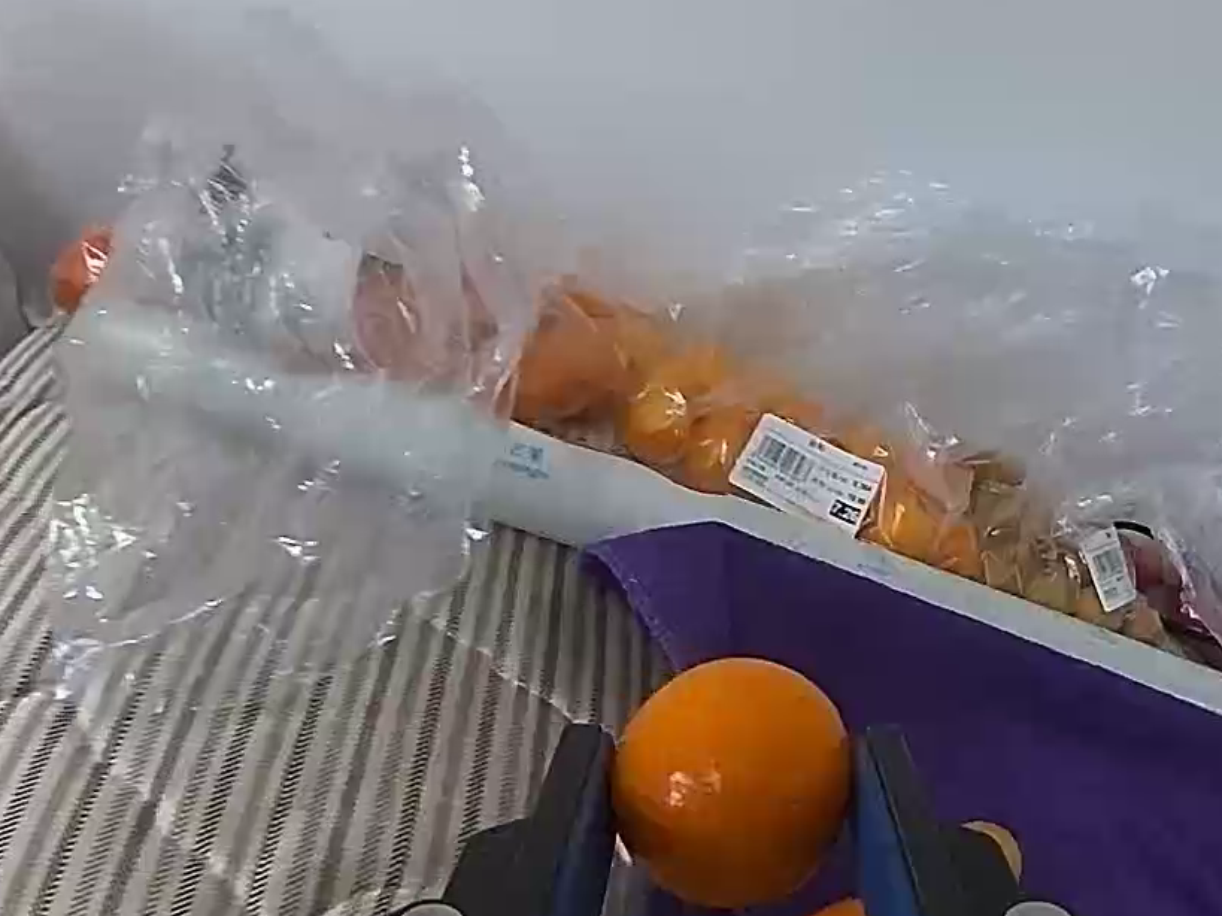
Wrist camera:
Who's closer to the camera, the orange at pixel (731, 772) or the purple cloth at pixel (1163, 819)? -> orange
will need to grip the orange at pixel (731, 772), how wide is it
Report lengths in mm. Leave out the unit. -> 30
